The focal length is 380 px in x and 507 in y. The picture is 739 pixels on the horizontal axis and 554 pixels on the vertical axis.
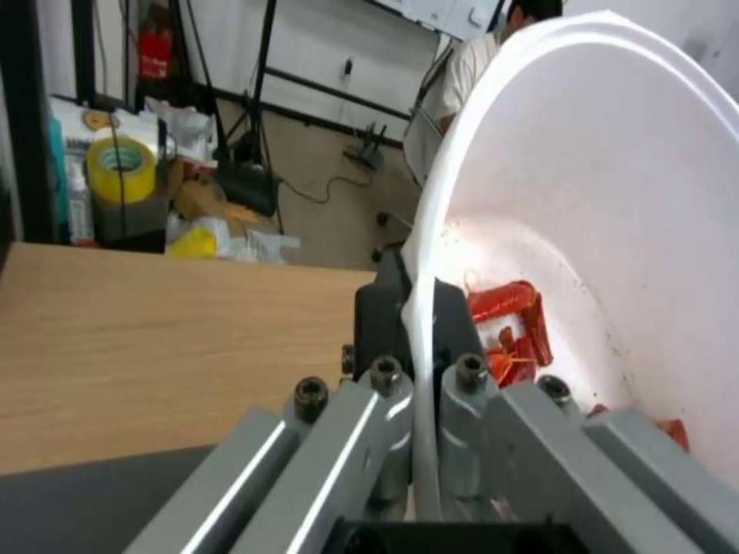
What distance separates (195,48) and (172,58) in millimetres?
194

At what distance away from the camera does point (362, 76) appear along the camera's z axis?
290.6 centimetres

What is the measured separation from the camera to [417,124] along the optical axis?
2083mm

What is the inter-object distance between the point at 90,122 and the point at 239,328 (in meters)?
0.74

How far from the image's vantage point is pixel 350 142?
124.82 inches

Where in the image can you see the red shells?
[523,355]

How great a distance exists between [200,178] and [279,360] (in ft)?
4.76

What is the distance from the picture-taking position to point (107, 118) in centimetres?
100.4

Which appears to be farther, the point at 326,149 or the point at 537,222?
the point at 326,149

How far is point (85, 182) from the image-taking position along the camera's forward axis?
0.79 meters

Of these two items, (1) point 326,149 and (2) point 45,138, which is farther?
(1) point 326,149

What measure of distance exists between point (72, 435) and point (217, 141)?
1.92 metres

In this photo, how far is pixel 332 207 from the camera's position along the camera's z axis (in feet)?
8.23

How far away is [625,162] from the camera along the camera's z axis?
7.95 inches

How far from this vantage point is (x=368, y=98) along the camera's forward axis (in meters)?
3.01

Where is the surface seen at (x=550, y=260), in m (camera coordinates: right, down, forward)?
(0.110, -0.008, 0.227)

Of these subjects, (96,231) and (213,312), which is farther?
(96,231)

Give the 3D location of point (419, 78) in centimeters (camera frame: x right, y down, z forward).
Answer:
(41.6, -123.3, 307.3)
